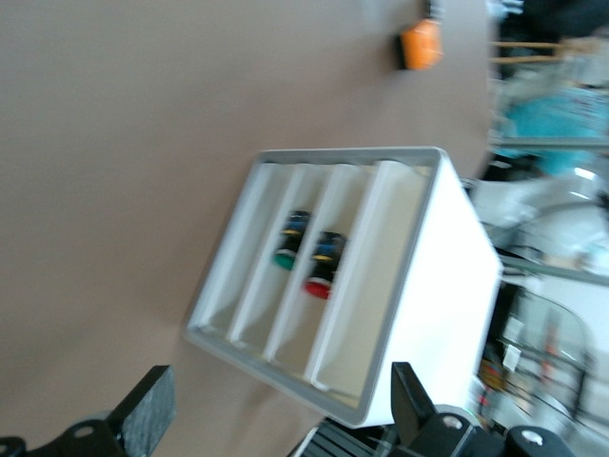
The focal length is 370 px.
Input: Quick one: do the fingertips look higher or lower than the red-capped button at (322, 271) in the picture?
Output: lower
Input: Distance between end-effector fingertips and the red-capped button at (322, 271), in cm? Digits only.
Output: 27.8
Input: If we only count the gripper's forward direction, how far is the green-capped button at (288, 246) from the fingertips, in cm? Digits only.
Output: 31.9
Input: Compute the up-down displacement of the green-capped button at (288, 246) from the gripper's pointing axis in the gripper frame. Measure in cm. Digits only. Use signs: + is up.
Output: 1.7
